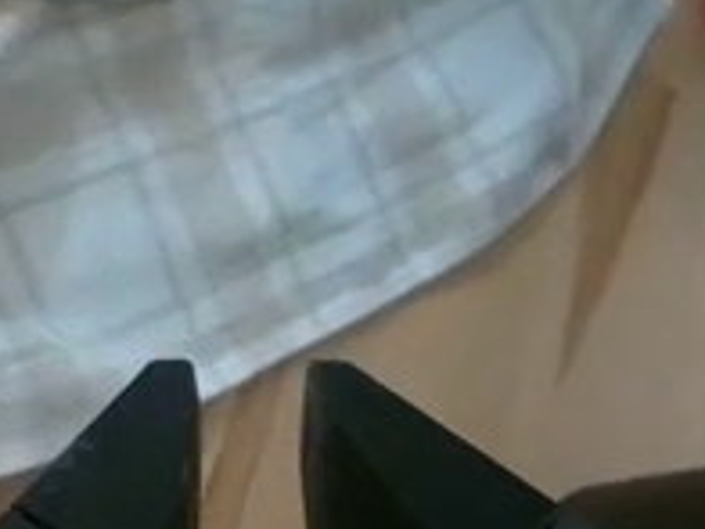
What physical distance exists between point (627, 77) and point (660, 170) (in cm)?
3.4

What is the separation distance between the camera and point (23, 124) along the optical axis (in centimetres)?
27.6

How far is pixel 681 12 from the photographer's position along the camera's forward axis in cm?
43.8

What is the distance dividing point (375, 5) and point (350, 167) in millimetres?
50

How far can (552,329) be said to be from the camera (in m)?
0.384

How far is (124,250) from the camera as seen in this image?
292mm

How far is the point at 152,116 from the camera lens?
11.79 inches

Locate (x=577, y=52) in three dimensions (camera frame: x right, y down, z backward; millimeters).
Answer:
(71, -69, -388)

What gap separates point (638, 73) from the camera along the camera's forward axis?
1.382 ft

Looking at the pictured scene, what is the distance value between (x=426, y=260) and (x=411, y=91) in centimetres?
5.1

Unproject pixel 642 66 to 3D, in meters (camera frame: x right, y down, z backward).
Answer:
(0.099, -0.069, -0.423)

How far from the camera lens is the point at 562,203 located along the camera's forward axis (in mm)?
392

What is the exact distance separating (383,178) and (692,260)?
13.7cm

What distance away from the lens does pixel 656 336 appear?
0.412 m

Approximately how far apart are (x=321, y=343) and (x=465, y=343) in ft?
0.172

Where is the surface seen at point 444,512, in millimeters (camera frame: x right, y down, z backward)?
(6, 16, -77)

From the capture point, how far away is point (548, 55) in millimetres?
377
